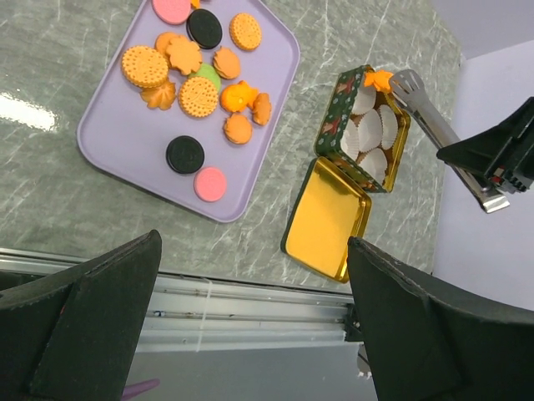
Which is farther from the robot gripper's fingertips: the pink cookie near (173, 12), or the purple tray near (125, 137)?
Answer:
The pink cookie
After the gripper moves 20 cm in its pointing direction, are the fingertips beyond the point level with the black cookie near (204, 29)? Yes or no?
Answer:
No
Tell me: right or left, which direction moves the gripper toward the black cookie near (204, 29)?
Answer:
Left
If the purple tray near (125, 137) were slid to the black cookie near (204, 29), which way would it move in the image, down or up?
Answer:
Up
